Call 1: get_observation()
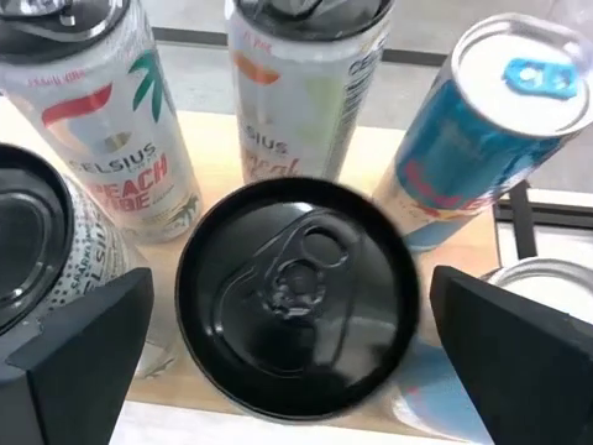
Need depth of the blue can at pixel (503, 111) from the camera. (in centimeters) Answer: approx. 14.0 cm
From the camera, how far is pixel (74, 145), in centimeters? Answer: approx. 14.3 cm
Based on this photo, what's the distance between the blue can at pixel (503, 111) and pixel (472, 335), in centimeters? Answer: approx. 8.3 cm
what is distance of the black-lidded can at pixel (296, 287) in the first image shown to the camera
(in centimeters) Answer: approx. 8.9 cm
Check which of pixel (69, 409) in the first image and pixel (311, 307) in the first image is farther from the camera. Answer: pixel (311, 307) in the first image
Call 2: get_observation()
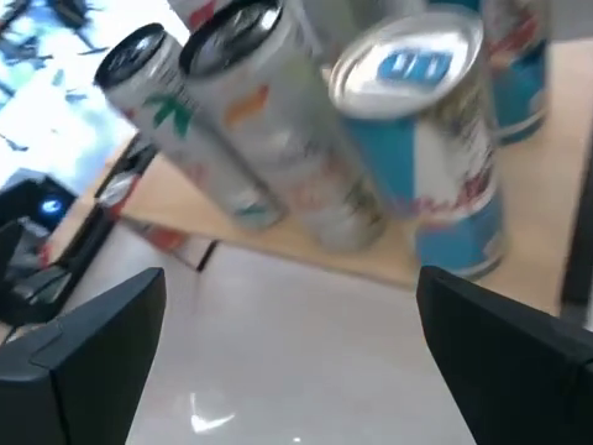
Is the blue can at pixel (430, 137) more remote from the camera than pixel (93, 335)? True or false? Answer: true
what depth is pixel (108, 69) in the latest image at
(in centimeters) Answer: approx. 21.9 cm
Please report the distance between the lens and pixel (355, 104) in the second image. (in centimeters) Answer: approx. 14.5 cm
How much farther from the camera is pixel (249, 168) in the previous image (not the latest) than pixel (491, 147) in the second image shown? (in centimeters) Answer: 3.4 cm
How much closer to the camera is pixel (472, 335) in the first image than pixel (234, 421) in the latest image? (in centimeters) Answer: 34.1 cm
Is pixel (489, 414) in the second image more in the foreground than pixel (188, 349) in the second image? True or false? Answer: true
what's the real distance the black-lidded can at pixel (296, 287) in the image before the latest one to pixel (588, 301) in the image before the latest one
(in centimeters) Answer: approx. 8.7 cm
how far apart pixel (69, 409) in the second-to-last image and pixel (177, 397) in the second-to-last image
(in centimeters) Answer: approx. 16.8 cm
